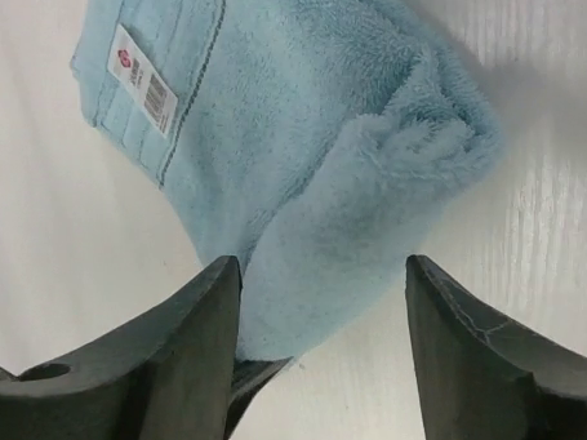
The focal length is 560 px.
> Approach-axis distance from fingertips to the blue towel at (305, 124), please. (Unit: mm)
69
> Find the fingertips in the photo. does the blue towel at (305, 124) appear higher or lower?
higher
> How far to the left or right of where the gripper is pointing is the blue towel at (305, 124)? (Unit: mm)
7 to the left
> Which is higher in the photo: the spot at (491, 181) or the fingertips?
the spot at (491, 181)
